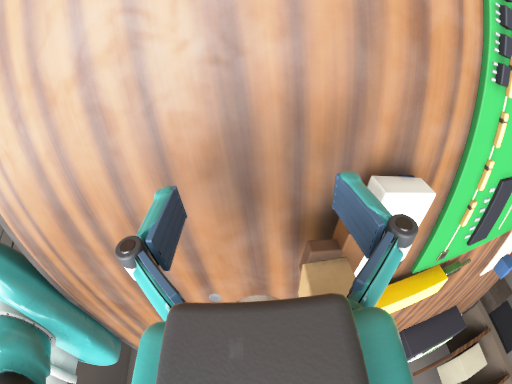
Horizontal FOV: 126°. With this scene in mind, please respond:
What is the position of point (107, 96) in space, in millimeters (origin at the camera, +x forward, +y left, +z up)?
(130, 104, 67)

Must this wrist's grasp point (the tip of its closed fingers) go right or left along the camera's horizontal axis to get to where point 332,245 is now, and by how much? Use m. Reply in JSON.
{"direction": "right", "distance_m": 0.057}

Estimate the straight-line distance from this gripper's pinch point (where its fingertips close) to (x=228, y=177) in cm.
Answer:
4.9

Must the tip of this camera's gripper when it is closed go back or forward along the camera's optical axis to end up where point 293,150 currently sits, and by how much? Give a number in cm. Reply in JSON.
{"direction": "forward", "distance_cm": 3.2}

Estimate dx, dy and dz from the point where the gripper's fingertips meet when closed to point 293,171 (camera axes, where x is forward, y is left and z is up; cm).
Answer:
(4.3, -2.6, 1.7)

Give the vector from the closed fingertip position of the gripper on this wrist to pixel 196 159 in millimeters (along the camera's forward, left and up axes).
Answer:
(30, 47, 25)

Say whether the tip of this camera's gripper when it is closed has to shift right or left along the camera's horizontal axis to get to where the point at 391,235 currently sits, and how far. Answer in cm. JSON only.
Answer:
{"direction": "right", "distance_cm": 5.3}

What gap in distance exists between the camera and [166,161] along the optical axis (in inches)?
6.50

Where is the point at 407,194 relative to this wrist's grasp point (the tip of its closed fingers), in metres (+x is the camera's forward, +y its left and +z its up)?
(0.016, -0.113, -0.001)

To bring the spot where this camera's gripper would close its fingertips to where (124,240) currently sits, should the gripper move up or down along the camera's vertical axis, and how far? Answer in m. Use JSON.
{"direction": "down", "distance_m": 0.022}

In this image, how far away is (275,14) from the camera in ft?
0.366

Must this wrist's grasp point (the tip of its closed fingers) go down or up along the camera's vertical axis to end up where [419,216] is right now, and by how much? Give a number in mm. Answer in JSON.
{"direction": "down", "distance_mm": 21}

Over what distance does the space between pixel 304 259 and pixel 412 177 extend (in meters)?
0.120

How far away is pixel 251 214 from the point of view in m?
0.202

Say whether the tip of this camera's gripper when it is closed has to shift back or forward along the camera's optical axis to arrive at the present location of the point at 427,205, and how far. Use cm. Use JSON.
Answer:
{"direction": "forward", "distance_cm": 2.5}

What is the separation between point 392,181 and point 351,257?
7.0 centimetres

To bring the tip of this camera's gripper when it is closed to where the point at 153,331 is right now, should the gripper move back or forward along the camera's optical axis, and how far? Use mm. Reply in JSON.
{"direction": "back", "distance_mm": 87}

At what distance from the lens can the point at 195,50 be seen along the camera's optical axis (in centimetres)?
12.2

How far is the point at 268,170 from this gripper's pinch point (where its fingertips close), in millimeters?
44

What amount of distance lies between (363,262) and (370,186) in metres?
0.076
